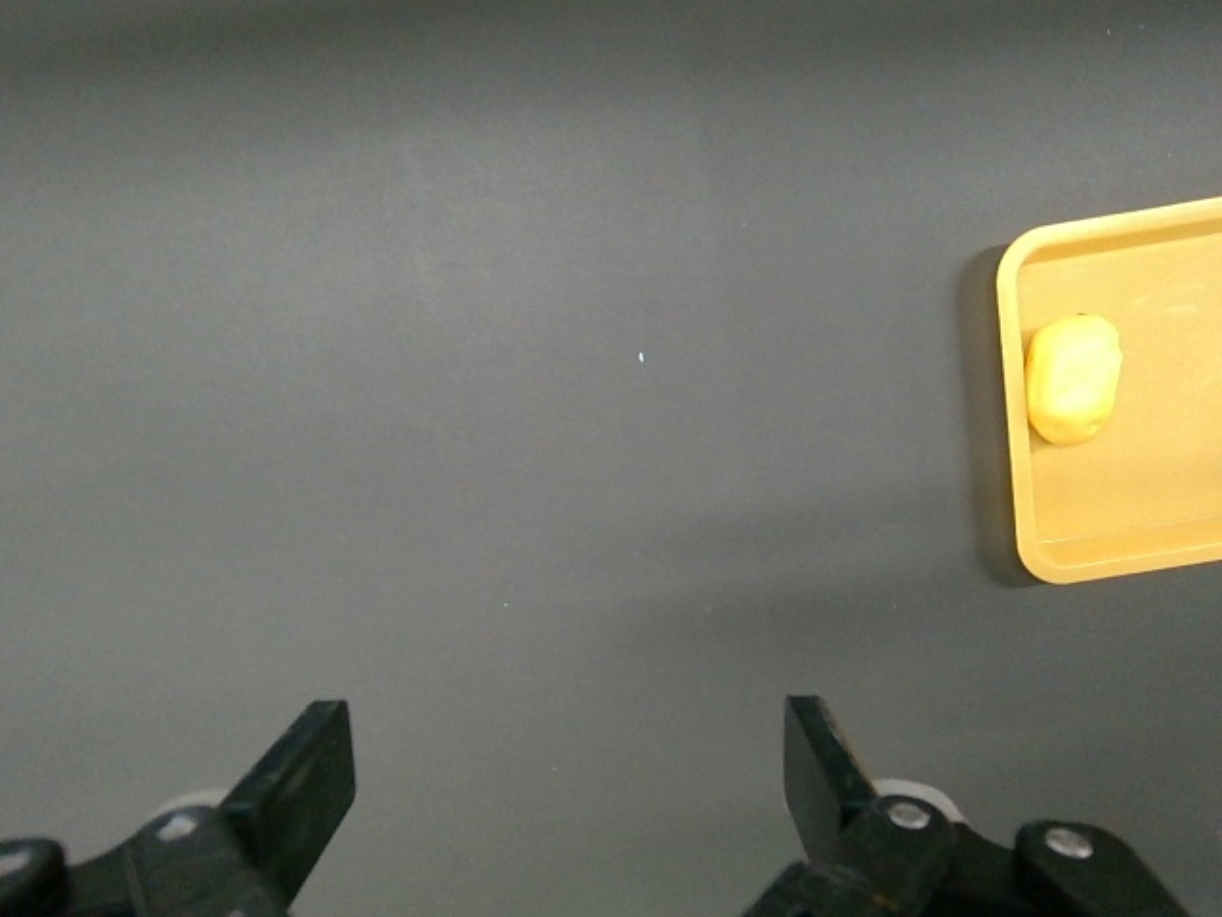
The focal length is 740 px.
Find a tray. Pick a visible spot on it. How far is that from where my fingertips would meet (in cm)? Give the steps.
Where the fingertips would meet: pixel (570, 746), depth ≈ 16.4 cm
Tray: pixel (1127, 501), depth ≈ 56.7 cm
Ahead = object depth - fingertip depth = 56.7 - 16.4 = 40.3 cm
Right of the fingertips ≈ 40.5 cm
Down from the fingertips ≈ -3.5 cm
Straight-line distance = √(ahead² + right² + down²) = √(40.3² + 40.5² + (-3.5)²) = 57.2 cm
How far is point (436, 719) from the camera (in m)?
0.597
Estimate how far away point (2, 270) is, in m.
0.546
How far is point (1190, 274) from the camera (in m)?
0.539
